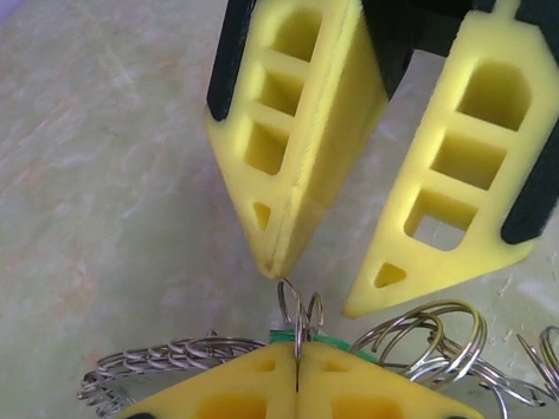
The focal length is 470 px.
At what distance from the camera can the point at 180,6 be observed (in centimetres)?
54.6

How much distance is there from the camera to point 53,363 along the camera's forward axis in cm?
27.6

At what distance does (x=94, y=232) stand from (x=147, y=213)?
0.133 ft

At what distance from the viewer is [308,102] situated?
0.091m

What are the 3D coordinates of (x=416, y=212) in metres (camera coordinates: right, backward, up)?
(0.027, -0.091, -0.001)

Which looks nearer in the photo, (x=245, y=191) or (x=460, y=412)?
(x=460, y=412)

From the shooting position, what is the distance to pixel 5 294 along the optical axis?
320mm

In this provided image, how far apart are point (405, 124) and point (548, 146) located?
0.880ft

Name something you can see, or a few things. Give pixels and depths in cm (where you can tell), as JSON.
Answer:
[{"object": "table", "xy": [91, 146], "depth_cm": 40.7}, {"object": "keyring", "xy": [299, 311]}]

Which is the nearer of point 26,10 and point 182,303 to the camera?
point 182,303

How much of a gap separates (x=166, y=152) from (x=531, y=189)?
332 millimetres

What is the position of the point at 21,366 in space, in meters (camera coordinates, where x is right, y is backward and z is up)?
(-0.152, -0.280, -0.092)

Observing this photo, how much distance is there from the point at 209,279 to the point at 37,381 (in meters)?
0.112

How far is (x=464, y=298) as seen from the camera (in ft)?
0.786

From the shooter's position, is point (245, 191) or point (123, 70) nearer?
point (245, 191)

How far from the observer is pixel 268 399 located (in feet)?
0.230

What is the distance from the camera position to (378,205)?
0.292 metres

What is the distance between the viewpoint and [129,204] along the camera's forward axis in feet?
1.141
